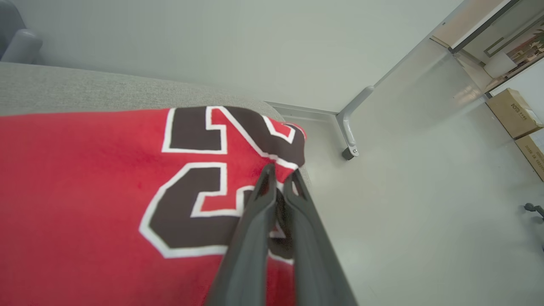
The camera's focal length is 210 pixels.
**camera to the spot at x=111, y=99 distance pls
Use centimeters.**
21 cm

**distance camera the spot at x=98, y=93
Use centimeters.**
20 cm

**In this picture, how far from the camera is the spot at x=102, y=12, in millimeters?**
395 mm

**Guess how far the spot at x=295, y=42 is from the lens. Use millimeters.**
543 mm

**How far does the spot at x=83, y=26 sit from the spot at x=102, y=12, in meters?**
0.06 m

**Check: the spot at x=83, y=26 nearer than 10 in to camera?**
No

